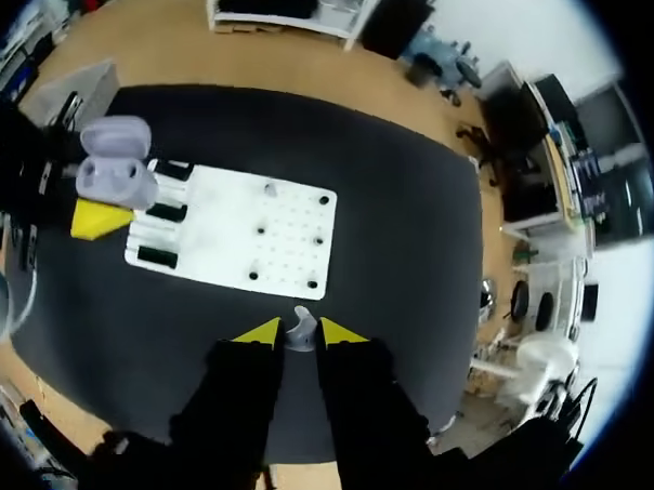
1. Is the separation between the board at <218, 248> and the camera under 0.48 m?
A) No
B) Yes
B)
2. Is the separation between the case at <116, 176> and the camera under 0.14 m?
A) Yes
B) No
A)
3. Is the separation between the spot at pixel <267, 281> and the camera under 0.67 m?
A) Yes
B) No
A)
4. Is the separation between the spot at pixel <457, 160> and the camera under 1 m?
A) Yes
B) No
A)
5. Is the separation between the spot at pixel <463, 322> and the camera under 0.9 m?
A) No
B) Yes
B)
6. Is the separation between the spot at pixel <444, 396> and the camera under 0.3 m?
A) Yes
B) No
B)
